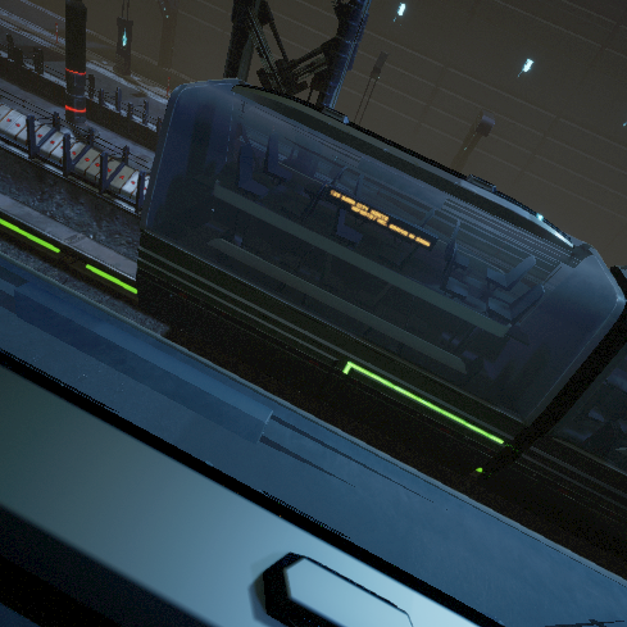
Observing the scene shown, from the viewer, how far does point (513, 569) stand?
8720mm

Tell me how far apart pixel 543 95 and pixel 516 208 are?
1697cm

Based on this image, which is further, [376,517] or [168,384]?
[376,517]

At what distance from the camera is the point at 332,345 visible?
7824 mm

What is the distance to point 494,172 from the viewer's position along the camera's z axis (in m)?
21.0

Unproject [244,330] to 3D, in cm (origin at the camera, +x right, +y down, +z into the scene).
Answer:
(-138, 31, 841)

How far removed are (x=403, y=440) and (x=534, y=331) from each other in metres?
3.55

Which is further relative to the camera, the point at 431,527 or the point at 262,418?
the point at 431,527

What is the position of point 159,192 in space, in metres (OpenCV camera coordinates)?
(-2.83, -2.25, 7.60)

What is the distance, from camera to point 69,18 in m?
12.0

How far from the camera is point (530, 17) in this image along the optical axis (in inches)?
674

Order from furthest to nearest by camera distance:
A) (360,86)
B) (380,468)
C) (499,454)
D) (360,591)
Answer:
(360,86)
(380,468)
(499,454)
(360,591)

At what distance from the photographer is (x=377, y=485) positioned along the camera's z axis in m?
9.17

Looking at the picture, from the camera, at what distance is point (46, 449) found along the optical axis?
4.85 ft

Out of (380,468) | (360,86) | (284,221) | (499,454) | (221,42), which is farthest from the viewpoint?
(221,42)

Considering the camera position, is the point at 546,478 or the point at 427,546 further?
the point at 427,546

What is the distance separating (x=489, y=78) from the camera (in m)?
19.0

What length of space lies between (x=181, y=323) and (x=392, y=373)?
468 centimetres

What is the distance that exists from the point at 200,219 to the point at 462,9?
17.2m

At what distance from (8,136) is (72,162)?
224cm

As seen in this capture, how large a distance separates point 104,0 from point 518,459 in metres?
30.7

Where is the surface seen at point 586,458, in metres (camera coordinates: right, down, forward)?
(4.82, 2.53, 7.20)

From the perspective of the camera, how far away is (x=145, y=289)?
8.79 meters
